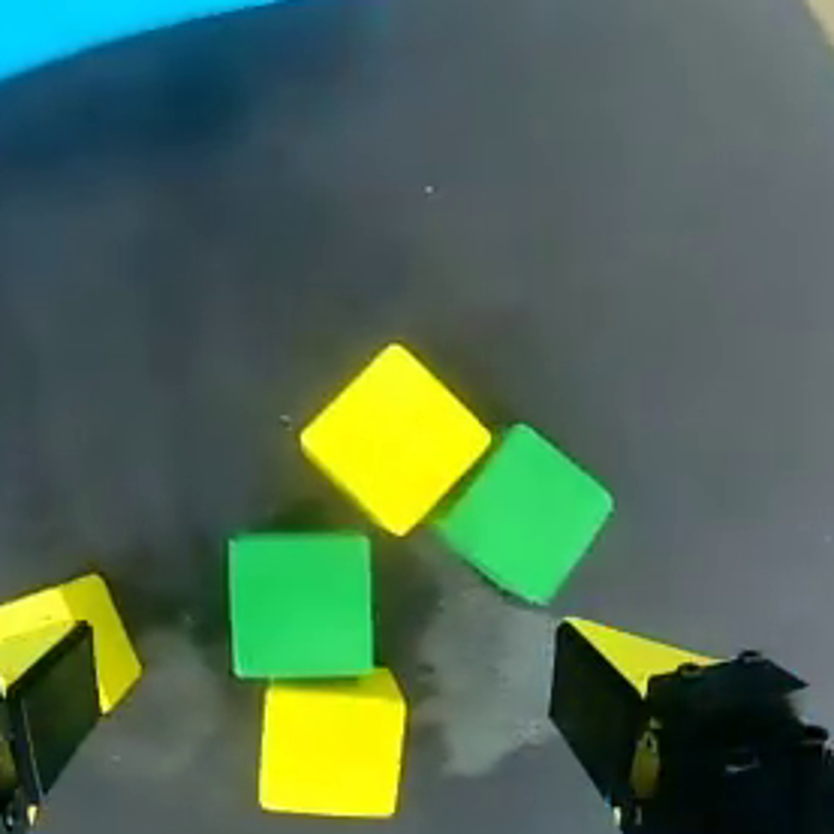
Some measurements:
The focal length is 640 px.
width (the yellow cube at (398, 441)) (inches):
1.2
